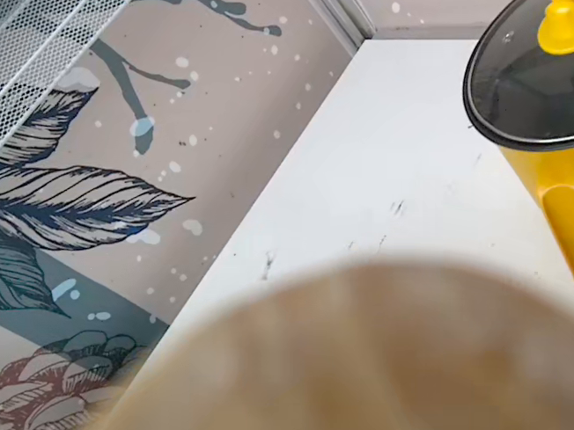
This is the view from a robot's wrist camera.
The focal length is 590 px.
Pixel column 4, row 121 lies at roughly 619mm from the camera.
Straight-line distance, pixel column 204, row 113 to pixel column 169, row 266: 187mm.
The distance from the camera to pixel column 204, row 113 is 793mm.
distance from pixel column 48, row 144 to pixel column 4, row 121 is roughly 96mm
From where the picture was taken, pixel column 48, row 144 is about 714mm away.
A string stretched from pixel column 442, row 96 to pixel column 241, row 267 would measure 293mm.
Pixel column 442, row 96 lies at roughly 635mm from the camera.
